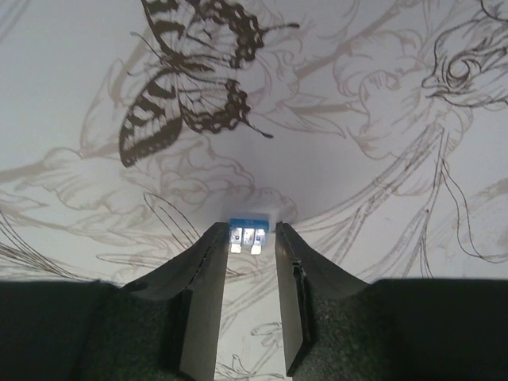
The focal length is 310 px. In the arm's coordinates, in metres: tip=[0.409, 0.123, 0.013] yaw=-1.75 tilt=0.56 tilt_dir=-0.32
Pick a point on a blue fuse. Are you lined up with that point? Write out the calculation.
Blue fuse: pixel (248, 225)
Going straight down, the gripper lands at: (244, 229)
Offset right in the image ≈ 0.002 m
Offset up in the image ≈ 0.002 m
Image right, in the arm's axes = (cos(yaw), sin(yaw)) = (cos(-1.75), sin(-1.75)) = (-0.178, -0.984)
Image up, in the arm's axes = (-sin(yaw), cos(yaw)) = (0.984, -0.178)
Move = offset right × image right + offset up × image up = 0.002 × (-0.178, -0.984) + 0.002 × (0.984, -0.178) = (0.002, -0.002) m
Goal = tip + move = (0.409, 0.123) + (0.002, -0.002) = (0.411, 0.121) m
Length of the move = √(0.002² + (-0.002)²) = 0.003 m
Lined up (within 0.02 m)? 0.003 < 0.02, so yes
